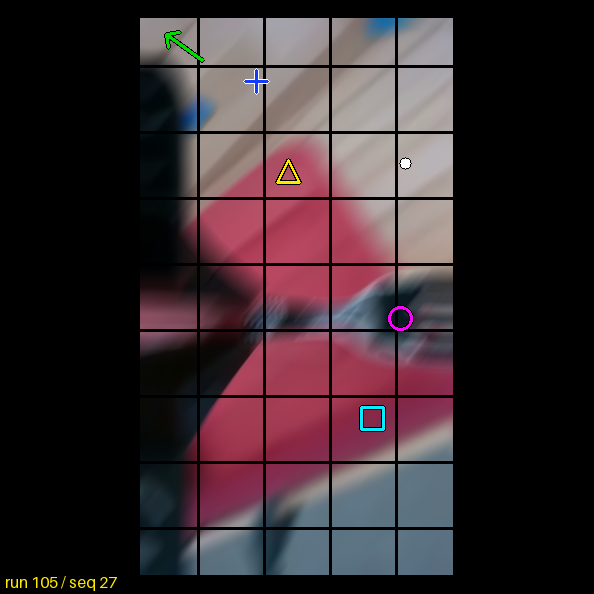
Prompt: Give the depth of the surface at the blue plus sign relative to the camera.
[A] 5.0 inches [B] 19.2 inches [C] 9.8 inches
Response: C

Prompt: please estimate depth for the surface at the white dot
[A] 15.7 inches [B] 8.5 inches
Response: B

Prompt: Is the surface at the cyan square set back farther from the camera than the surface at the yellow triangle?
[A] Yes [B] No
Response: B

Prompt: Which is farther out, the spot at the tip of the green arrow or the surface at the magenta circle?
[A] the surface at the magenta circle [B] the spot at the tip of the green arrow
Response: B

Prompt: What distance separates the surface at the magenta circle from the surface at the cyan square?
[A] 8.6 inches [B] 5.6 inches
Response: B

